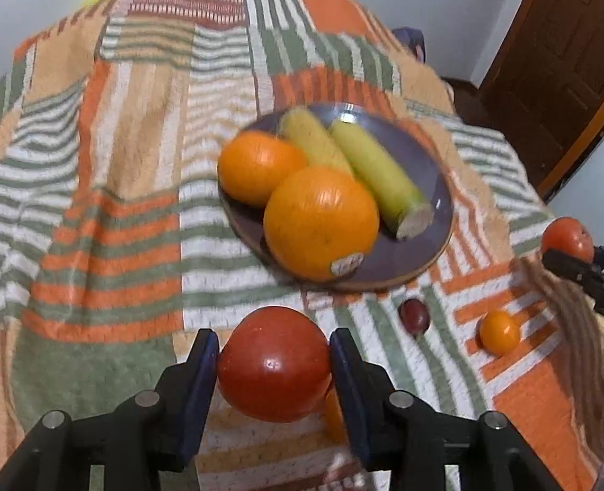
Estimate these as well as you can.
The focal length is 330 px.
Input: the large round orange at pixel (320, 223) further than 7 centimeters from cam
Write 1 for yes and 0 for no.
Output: 1
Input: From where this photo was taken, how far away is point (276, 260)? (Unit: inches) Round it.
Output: 8
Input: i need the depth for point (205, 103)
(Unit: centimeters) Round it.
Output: 31
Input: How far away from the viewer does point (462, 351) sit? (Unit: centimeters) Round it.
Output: 20
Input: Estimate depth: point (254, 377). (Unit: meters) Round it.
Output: 0.10
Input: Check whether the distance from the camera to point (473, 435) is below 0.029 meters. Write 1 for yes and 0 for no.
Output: 0
